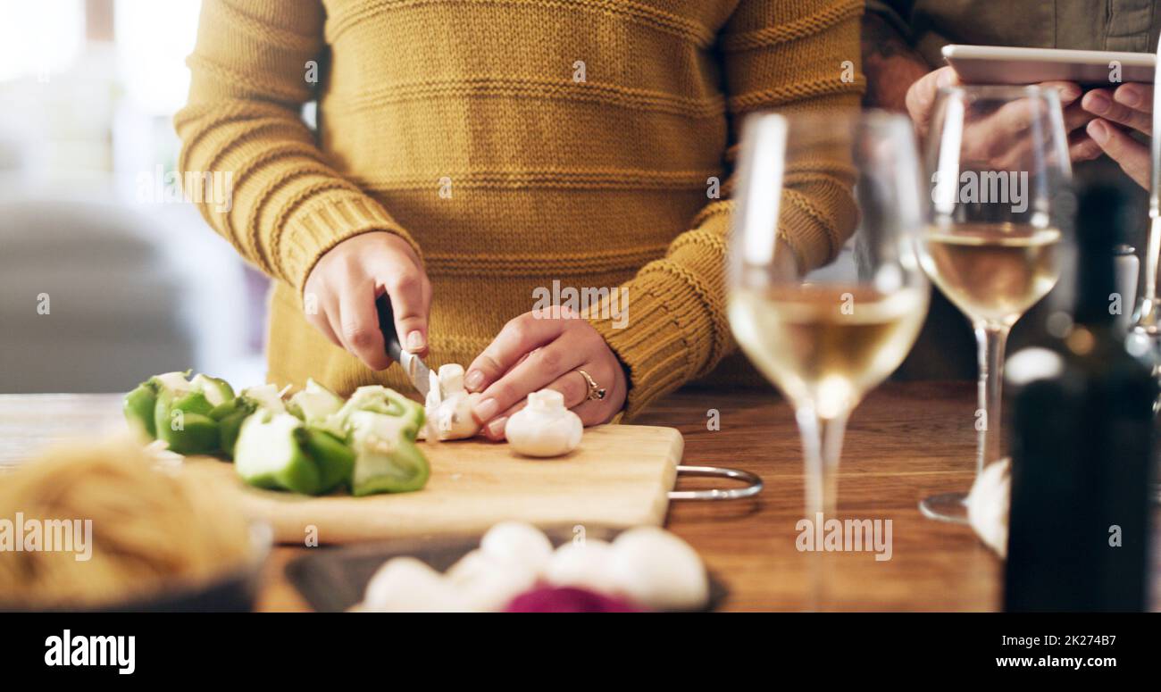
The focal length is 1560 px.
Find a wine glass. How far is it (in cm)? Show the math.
Location: (991, 229)
Opposite edges: (964, 521), (1002, 86)
Span in pixels = sqrt((1002 - 964)**2 + (521 - 86)**2) = 437 px
Real span ~ 21.1 cm
Depth = focal length * real span / span in pixels = 1560 * 21.1 / 437 = 75.3 cm
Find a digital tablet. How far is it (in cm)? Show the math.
Location: (1045, 64)
Opposite edges: (945, 59), (1154, 69)
Span in pixels = sqrt((1154 - 945)**2 + (69 - 59)**2) = 209 px
Real span ~ 12.4 cm
Depth = focal length * real span / span in pixels = 1560 * 12.4 / 209 = 92.6 cm
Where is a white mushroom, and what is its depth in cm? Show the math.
Location: (410, 588)
Opposite edges: (367, 586), (460, 595)
Span in pixels = sqrt((460 - 367)**2 + (595 - 586)**2) = 93 px
Real span ~ 3.9 cm
Depth = focal length * real span / span in pixels = 1560 * 3.9 / 93 = 65.4 cm
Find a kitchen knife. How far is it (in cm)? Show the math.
Location: (397, 350)
Opposite edges: (375, 298), (426, 397)
Span in pixels = sqrt((426 - 375)**2 + (397 - 298)**2) = 111 px
Real span ~ 7.3 cm
Depth = focal length * real span / span in pixels = 1560 * 7.3 / 111 = 102.6 cm
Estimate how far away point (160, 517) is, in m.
0.615
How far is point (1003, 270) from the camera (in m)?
0.760
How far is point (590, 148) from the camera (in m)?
1.223
